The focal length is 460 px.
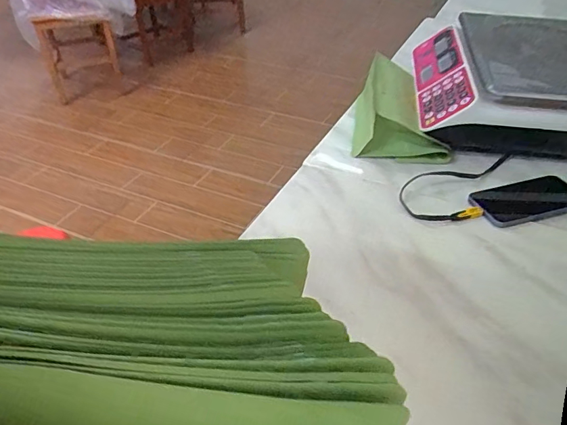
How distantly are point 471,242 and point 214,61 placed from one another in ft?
7.948

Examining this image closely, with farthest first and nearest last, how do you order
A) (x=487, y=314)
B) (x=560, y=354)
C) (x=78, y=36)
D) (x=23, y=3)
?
(x=78, y=36)
(x=23, y=3)
(x=487, y=314)
(x=560, y=354)

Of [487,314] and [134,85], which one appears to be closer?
[487,314]

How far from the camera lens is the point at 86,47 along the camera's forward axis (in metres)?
2.533

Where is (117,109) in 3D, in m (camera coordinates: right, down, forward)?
(-0.852, -0.525, 2.444)

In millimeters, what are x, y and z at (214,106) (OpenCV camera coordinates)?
(-356, -542, 2443)

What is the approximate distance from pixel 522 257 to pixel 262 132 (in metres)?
1.839

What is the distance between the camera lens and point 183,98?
250.7 centimetres

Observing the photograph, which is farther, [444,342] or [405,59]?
[405,59]

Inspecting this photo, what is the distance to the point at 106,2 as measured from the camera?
85.58 inches

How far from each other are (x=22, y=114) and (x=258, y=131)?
113.4 centimetres

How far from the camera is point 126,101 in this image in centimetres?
250.7

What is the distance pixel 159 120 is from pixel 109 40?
1.959 feet

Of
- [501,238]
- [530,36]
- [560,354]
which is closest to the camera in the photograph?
[560,354]

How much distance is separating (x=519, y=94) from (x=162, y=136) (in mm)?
1839

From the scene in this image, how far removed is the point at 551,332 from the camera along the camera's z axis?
0.444 meters

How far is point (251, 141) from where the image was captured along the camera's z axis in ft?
7.272

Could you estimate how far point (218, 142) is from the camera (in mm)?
2263

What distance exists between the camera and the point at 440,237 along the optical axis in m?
0.557

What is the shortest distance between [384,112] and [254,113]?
180.6cm

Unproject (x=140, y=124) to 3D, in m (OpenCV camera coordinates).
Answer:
(-0.699, -0.428, 2.320)

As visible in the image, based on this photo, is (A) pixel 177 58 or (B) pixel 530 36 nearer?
(B) pixel 530 36

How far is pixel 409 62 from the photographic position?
0.972 meters
